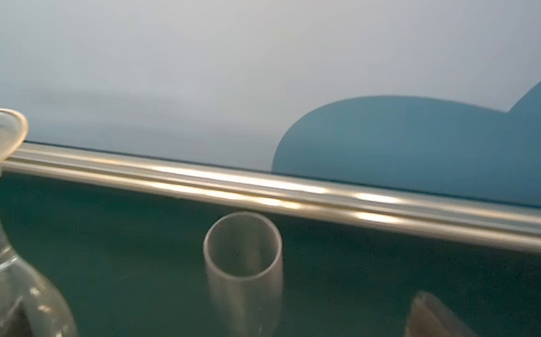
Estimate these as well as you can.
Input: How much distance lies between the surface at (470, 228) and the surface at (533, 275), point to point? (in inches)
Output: approximately 4.1 in
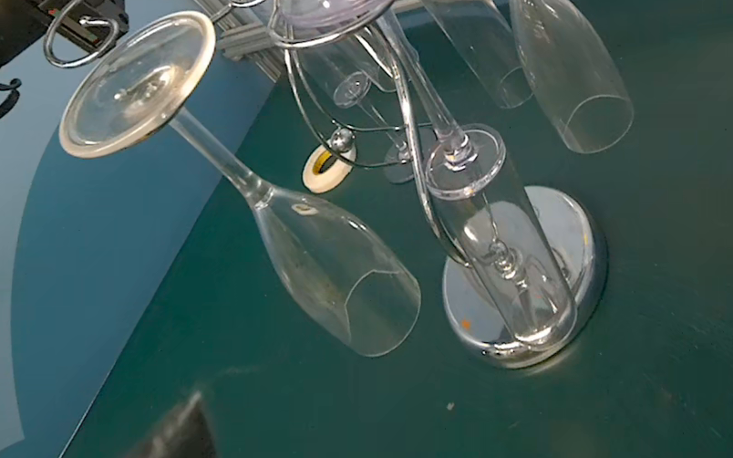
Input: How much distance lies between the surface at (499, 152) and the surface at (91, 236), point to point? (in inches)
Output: approximately 28.5 in
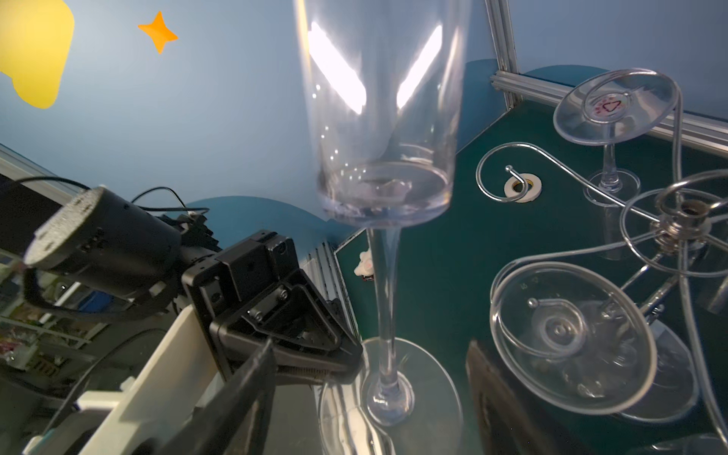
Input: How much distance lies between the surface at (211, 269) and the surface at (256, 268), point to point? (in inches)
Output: approximately 1.1 in
